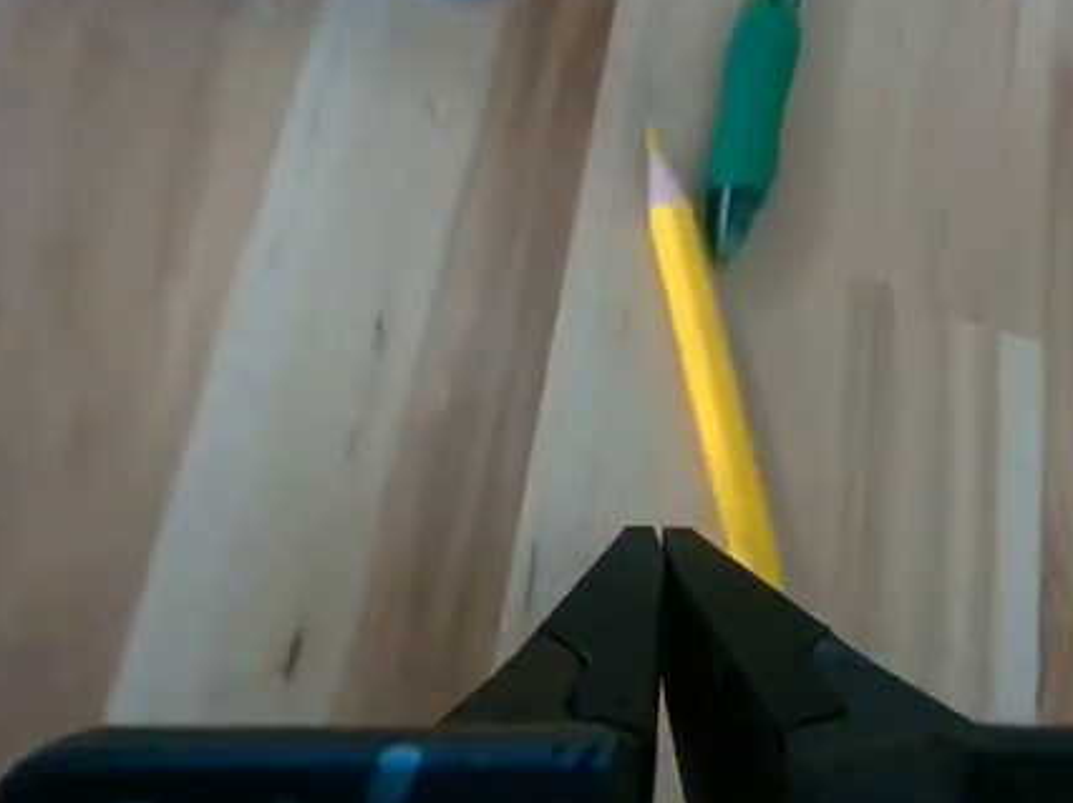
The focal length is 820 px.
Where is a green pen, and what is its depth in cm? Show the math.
Pixel: (749, 104)
Endpoints: (715, 106), (782, 119)
Apparent span = √((782 − 715)² + (119 − 106)²) = 68 px
Real span ≈ 1.1 cm
Distance from the camera = focal length × real span / apparent span = 820 × 1.1 / 68 = 13.3 cm
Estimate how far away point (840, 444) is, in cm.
12.9
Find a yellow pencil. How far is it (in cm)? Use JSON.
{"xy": [698, 346], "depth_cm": 12.2}
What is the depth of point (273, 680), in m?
0.100
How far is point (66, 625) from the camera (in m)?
0.095
